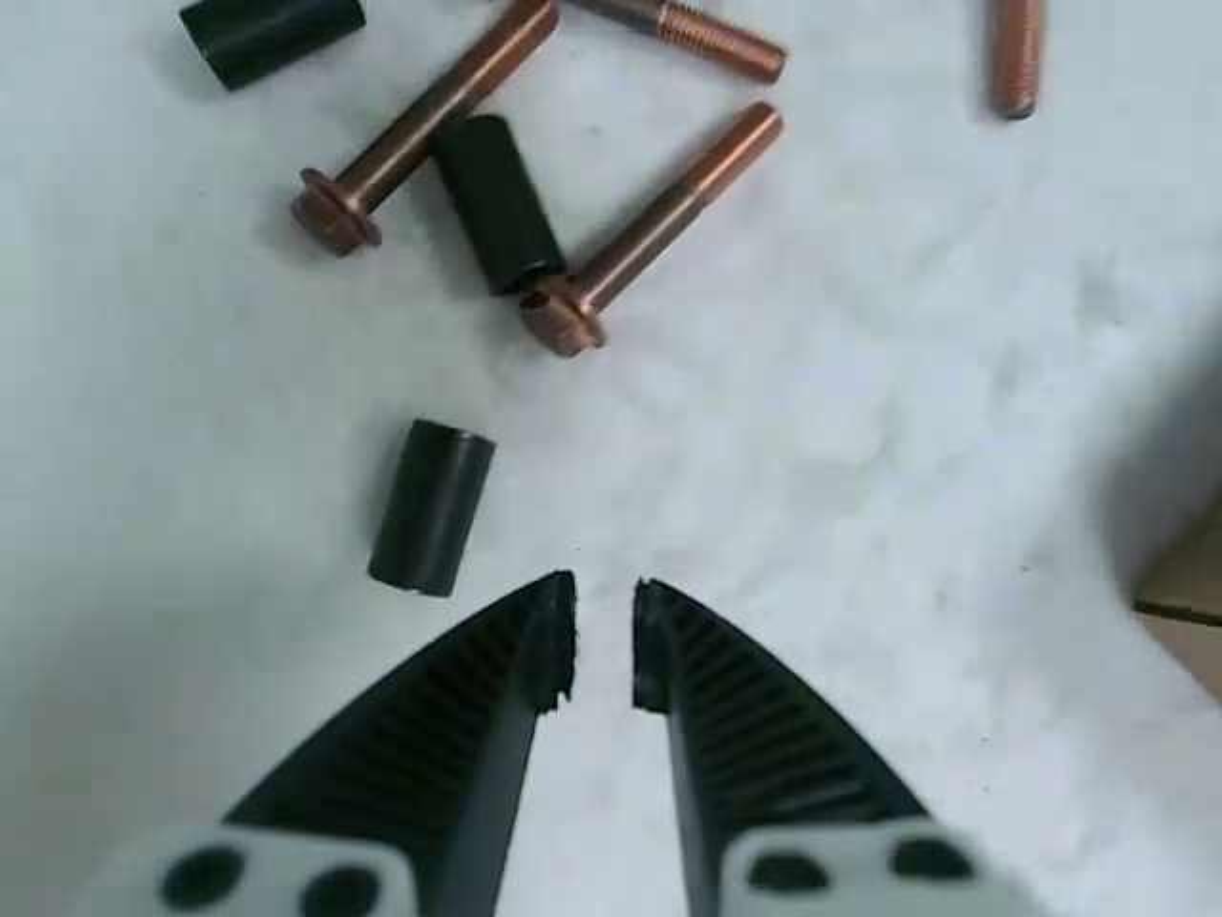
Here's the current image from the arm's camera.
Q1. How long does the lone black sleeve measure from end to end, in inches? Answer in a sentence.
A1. It comes to about 1.3 in.

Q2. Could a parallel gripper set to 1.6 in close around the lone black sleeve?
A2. Yes.

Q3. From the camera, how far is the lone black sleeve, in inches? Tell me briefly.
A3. Estimated at 6.7 in.

